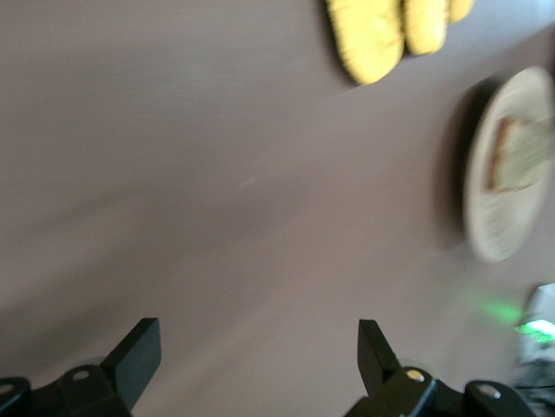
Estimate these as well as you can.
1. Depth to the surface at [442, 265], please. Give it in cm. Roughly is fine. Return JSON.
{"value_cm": 53}
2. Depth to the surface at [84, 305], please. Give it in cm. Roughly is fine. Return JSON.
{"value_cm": 22}
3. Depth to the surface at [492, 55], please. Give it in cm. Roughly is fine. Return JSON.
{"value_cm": 51}
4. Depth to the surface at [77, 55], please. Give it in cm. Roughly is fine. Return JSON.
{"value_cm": 20}
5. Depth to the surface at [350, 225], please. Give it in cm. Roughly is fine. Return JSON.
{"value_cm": 37}
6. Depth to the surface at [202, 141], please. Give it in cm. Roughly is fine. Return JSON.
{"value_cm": 25}
